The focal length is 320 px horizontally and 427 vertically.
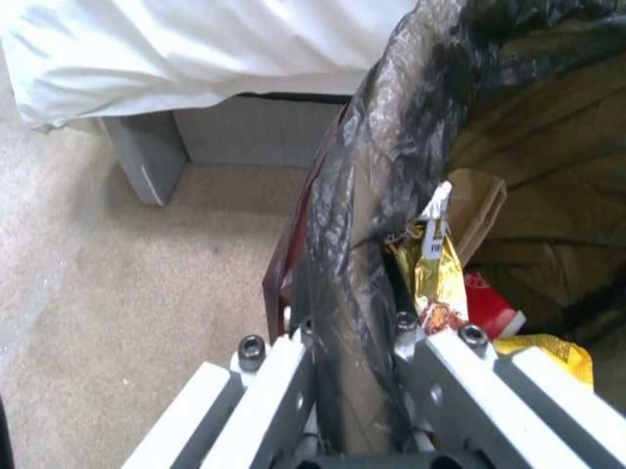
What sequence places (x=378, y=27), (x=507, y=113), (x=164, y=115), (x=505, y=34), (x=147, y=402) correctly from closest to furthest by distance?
(x=505, y=34) → (x=507, y=113) → (x=378, y=27) → (x=147, y=402) → (x=164, y=115)

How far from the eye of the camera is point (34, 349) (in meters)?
0.510

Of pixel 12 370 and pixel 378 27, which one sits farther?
pixel 12 370

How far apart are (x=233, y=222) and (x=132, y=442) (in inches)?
12.53

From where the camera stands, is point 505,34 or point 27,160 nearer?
point 505,34

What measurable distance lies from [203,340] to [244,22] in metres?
0.361

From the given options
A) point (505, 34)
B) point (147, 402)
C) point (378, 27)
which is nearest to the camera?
point (505, 34)

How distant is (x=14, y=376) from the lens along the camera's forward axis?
0.487m

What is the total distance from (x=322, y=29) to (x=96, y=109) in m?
0.367

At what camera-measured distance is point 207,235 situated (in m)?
0.612

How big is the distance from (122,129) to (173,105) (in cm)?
11.7

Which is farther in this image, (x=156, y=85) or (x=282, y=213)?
(x=282, y=213)

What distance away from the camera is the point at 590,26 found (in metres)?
0.145

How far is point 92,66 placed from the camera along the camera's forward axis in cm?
42.6

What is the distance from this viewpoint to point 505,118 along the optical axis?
185 mm

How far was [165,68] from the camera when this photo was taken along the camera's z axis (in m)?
0.433

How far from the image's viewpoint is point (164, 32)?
0.403 metres

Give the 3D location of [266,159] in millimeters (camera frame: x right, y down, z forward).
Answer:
(-97, -122, 674)

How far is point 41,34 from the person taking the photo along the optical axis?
418 mm

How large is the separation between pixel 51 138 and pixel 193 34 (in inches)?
23.29

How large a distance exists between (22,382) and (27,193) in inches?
13.14

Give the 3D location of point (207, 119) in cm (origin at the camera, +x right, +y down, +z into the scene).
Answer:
(-20.7, -17.4, 62.4)

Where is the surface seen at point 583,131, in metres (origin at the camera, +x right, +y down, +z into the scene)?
(0.160, -0.046, 0.183)
